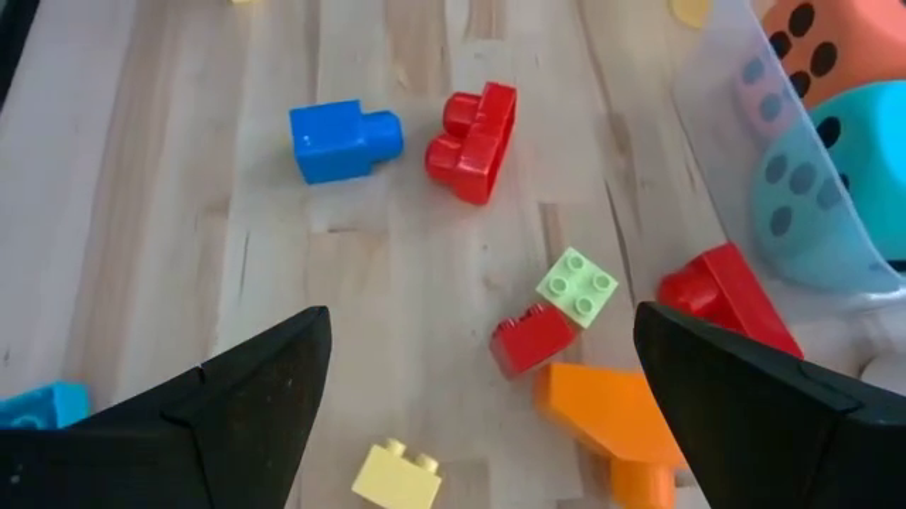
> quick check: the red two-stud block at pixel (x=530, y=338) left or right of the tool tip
right
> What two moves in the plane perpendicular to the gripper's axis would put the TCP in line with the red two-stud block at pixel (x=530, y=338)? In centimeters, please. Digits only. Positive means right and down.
(2.5, 5.5)
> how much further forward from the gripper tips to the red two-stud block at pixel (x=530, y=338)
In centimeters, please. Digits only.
8.7
